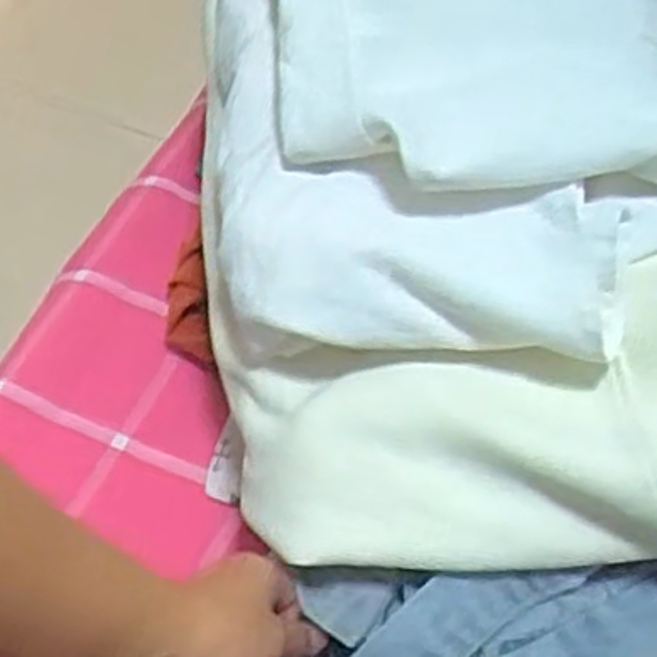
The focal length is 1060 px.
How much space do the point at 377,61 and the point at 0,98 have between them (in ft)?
4.057

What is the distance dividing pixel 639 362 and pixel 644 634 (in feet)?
0.431

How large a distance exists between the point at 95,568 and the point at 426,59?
318 mm

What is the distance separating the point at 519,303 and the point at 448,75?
0.447 ft

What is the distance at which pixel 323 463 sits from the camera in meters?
0.532

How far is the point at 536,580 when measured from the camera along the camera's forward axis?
523 mm

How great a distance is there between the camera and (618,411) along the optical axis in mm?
505

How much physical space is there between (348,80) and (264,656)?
0.298 meters

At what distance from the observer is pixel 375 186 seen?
543 millimetres

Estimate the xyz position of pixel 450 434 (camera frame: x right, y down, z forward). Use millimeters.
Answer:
(58, 51, 513)

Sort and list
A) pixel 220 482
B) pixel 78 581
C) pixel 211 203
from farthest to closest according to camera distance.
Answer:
pixel 220 482 → pixel 211 203 → pixel 78 581

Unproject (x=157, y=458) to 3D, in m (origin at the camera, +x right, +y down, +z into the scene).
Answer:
(-0.112, 0.086, 0.688)

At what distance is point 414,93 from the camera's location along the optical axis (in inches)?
22.18

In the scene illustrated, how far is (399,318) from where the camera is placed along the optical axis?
1.725 ft

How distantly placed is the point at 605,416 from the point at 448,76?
196 millimetres

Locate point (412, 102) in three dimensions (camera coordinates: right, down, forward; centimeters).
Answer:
(4.4, -11.8, 56.0)

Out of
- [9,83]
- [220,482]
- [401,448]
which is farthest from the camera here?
[9,83]

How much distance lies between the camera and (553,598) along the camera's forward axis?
0.526 m

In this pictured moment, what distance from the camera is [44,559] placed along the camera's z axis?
0.408m

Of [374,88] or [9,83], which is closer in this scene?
[374,88]

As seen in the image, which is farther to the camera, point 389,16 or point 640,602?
point 389,16

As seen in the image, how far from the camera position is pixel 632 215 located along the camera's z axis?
1.731 ft

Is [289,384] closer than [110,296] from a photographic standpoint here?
Yes
